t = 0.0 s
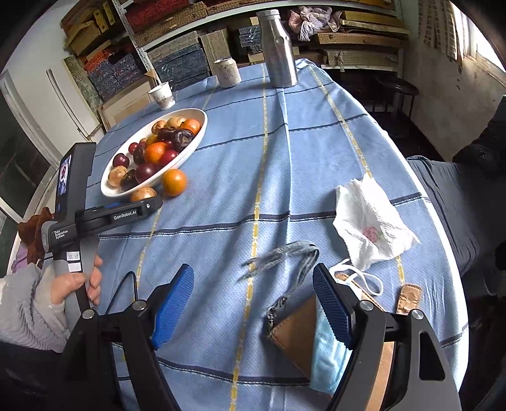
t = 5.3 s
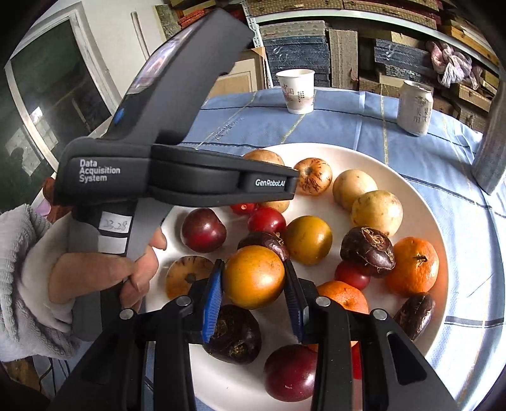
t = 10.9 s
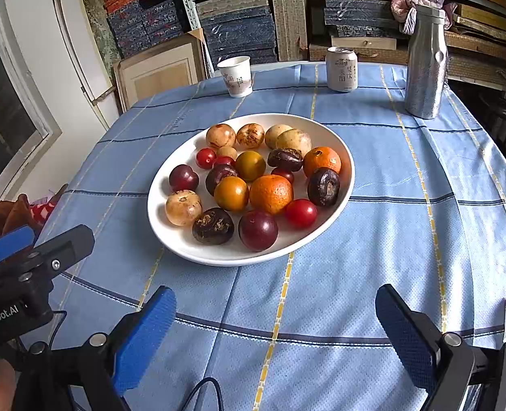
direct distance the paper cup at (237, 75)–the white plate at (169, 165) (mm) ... 272
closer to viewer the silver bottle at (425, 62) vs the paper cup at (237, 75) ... silver bottle
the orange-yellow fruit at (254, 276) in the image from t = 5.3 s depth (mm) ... 96
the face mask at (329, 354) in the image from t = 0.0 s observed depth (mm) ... 98
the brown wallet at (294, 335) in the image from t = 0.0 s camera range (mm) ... 129
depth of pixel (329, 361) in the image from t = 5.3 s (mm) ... 43
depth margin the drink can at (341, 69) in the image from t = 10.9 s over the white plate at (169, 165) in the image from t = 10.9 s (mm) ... 67
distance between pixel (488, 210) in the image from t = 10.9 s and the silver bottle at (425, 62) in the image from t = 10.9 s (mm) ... 255
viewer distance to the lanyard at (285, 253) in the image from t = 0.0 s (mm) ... 174
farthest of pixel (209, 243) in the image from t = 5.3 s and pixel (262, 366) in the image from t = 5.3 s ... pixel (209, 243) in the image from t = 5.3 s
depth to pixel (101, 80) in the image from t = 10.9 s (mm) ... 1254
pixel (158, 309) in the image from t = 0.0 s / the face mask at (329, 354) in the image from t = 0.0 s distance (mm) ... 108
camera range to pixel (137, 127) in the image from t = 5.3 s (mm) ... 53
